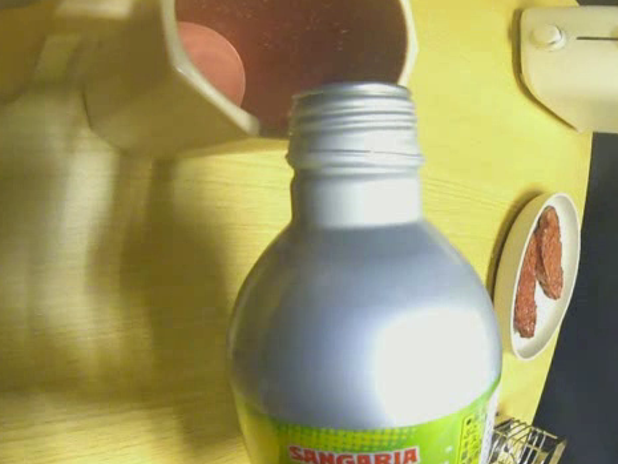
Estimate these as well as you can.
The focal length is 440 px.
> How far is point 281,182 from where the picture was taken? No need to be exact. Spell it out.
twenty-seven centimetres
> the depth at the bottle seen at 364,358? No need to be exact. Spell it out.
seven centimetres
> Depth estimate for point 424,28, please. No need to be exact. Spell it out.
thirty-four centimetres
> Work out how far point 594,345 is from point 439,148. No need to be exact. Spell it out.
fifty-five centimetres
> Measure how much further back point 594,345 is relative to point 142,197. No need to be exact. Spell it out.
thirty-nine centimetres
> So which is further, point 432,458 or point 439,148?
point 439,148
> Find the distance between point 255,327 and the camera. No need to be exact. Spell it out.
eight centimetres
